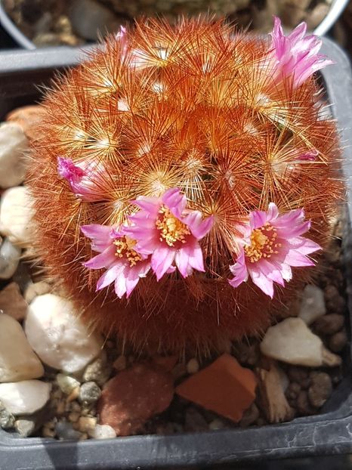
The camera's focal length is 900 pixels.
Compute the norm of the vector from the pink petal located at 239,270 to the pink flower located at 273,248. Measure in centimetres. ~0.9 centimetres
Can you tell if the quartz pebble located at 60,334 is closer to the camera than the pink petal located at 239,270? no
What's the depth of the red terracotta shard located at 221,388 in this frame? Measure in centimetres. ~21.4 centimetres
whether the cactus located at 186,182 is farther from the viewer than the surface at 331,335 no
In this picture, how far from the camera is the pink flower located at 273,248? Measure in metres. ~0.162 metres
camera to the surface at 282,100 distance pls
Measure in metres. ~0.173 metres
